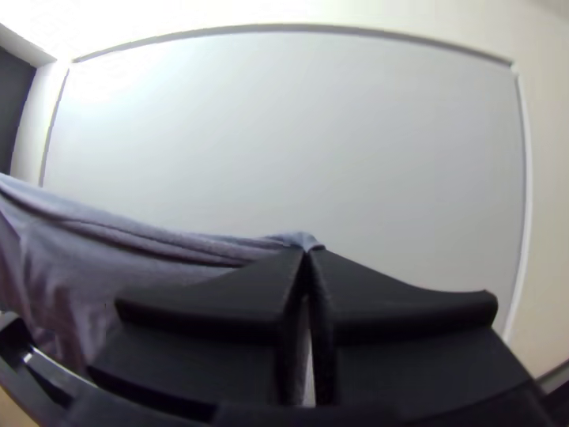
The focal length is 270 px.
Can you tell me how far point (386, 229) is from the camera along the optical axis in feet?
2.101

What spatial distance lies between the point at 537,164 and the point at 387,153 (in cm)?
51.9

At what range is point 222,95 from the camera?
2.310ft

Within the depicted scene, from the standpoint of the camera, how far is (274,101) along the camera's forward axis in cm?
67.8

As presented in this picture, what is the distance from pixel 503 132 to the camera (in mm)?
567

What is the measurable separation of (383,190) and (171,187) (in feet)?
1.917

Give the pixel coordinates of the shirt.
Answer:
[111,270]

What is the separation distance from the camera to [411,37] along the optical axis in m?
0.603

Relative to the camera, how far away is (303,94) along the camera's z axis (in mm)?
664

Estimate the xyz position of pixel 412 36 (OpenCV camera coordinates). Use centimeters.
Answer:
(37.1, -51.1, 60.4)

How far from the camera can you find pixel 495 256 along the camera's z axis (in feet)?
1.924

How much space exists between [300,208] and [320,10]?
598mm

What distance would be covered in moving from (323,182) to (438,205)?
1.007 ft

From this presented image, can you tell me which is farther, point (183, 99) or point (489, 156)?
point (183, 99)

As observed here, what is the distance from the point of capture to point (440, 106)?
0.601 meters

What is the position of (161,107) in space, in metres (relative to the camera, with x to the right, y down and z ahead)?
(-0.393, -0.319, 0.742)

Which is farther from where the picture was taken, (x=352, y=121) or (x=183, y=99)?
(x=183, y=99)

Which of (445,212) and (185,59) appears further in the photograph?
(185,59)
